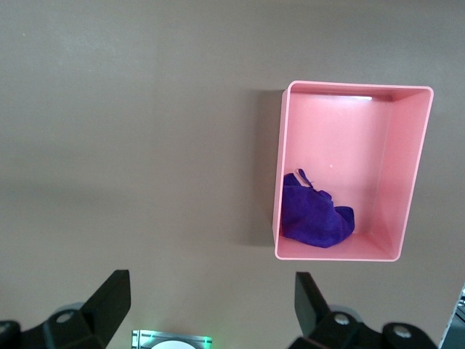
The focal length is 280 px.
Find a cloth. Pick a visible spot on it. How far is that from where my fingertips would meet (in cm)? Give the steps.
Where the fingertips would meet: pixel (215, 278), depth ≈ 16.4 cm
Cloth: pixel (316, 218), depth ≈ 56.3 cm
Ahead = object depth - fingertip depth = 56.3 - 16.4 = 39.9 cm
Right of the fingertips ≈ 17.5 cm
Down from the fingertips ≈ 2.6 cm
Distance = sqrt(ahead^2 + right^2 + down^2) = sqrt(39.9^2 + 17.5^2 + 2.6^2) = 43.6 cm
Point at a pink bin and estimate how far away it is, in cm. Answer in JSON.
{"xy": [349, 130], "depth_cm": 57.0}
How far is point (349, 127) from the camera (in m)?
0.57
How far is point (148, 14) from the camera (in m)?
0.51
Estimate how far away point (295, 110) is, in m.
0.56
